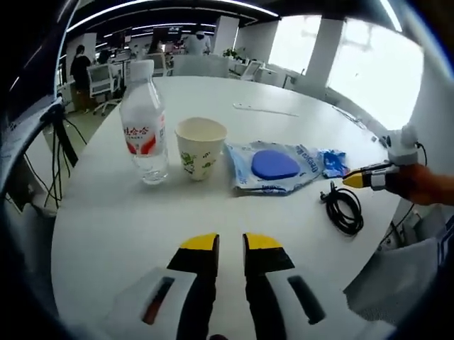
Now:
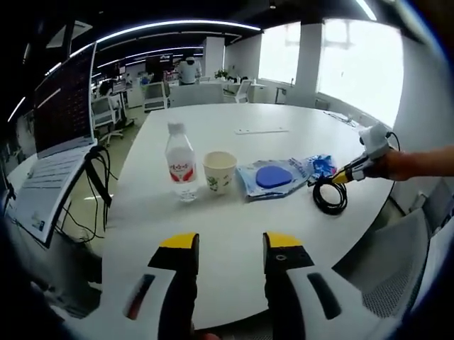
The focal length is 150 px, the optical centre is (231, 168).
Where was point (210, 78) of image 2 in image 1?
[217, 56]
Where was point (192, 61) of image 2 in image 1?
[202, 36]
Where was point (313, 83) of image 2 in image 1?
[325, 77]
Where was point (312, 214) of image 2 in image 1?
[322, 225]
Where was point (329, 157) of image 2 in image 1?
[343, 154]
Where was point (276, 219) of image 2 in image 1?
[272, 227]
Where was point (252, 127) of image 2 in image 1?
[255, 104]
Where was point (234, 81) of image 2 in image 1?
[242, 61]
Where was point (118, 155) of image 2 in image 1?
hidden
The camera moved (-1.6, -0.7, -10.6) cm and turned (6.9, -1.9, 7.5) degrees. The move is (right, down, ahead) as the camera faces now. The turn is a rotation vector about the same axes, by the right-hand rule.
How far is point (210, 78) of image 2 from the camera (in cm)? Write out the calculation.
In image 1: (217, 56)
Lens distortion: too large to triangulate
Depth ~ 388.0 cm
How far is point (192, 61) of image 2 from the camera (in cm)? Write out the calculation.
In image 1: (202, 36)
Lens distortion: too large to triangulate
Depth ~ 212.5 cm
